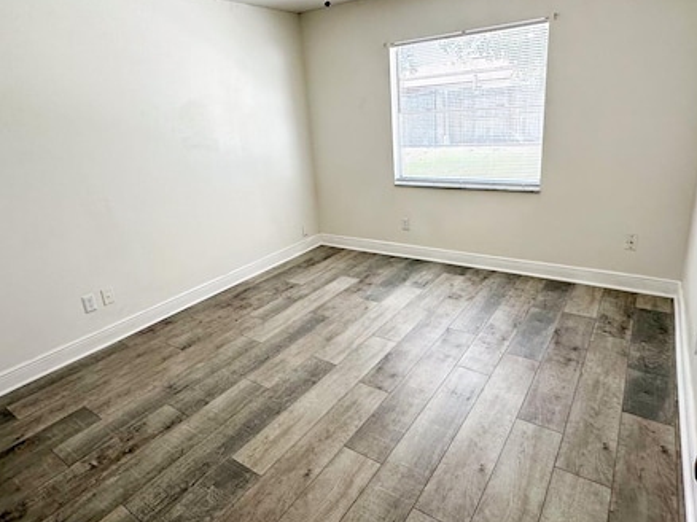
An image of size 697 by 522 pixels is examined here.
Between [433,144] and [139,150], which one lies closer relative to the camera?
[139,150]

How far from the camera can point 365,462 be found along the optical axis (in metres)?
1.81

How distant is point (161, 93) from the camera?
2928 millimetres

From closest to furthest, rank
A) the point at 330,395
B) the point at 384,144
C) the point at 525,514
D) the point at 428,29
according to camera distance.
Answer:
1. the point at 525,514
2. the point at 330,395
3. the point at 428,29
4. the point at 384,144

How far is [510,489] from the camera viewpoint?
1.64m

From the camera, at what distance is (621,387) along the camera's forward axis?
6.90ft

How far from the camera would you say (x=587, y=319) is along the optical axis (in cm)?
273

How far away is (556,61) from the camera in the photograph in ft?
9.26

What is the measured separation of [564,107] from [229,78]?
260cm

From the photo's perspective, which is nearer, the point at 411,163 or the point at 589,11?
the point at 589,11

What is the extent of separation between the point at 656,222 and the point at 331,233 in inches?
113

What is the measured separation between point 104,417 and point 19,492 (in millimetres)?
434

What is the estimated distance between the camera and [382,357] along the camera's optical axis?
252 centimetres

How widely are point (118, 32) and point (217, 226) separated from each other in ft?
5.00

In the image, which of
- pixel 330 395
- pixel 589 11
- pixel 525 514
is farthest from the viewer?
pixel 589 11

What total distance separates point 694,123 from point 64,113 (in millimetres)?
3862

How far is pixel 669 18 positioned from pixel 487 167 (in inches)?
57.3

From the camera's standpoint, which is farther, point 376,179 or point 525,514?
point 376,179

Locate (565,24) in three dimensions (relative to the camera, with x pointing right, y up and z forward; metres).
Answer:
(1.49, 1.63, 2.72)

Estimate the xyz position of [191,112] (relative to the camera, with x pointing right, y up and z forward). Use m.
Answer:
(-1.20, 1.15, 3.15)

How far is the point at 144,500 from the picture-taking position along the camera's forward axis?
1.73m

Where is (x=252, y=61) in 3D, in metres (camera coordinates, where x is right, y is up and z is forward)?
(-0.83, 1.74, 3.52)

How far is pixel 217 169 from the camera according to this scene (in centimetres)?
341
